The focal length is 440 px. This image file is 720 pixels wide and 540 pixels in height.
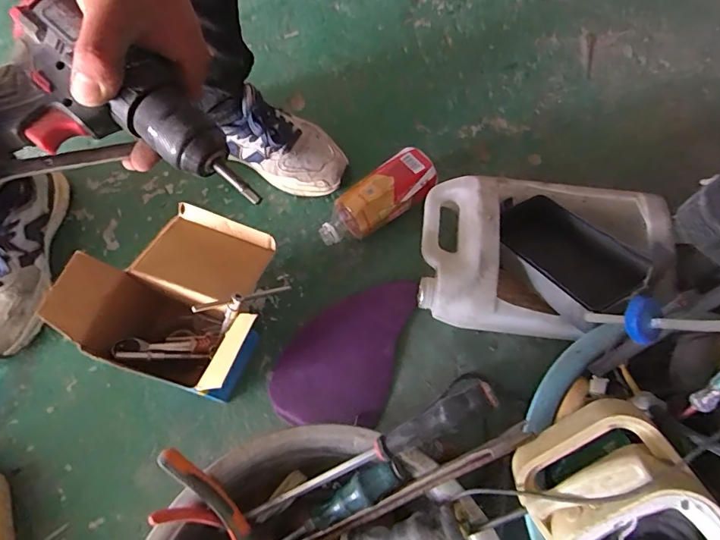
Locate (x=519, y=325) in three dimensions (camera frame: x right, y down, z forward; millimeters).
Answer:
(189, 66, 521)

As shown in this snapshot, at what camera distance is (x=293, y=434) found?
16.85 inches

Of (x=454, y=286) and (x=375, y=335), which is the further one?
(x=375, y=335)

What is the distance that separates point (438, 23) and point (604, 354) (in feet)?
2.200

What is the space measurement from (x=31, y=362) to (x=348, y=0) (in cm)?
79.0

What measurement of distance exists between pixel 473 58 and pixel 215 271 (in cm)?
58.8

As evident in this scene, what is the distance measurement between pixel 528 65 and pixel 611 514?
28.22 inches

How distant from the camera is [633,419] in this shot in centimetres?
34.1

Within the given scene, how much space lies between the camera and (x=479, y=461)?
396mm

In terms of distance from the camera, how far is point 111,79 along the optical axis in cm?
26.2

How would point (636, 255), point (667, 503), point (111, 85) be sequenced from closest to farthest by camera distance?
point (111, 85) → point (667, 503) → point (636, 255)

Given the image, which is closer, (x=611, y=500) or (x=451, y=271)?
(x=611, y=500)

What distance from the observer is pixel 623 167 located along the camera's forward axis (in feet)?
2.290

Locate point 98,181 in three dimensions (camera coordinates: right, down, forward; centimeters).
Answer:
(-39.5, -13.4, 68.1)

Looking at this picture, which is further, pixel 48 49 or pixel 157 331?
pixel 157 331

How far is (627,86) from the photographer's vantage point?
30.35 inches

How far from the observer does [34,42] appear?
0.912 feet

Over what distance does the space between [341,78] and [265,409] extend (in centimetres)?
54.7

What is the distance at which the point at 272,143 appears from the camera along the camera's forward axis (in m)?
0.613

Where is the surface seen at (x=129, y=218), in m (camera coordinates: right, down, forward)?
(-0.336, -0.075, 0.657)

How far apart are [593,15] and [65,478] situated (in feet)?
3.674

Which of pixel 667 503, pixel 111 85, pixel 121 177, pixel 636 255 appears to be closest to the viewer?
pixel 111 85

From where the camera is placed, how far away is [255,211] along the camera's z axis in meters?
0.655
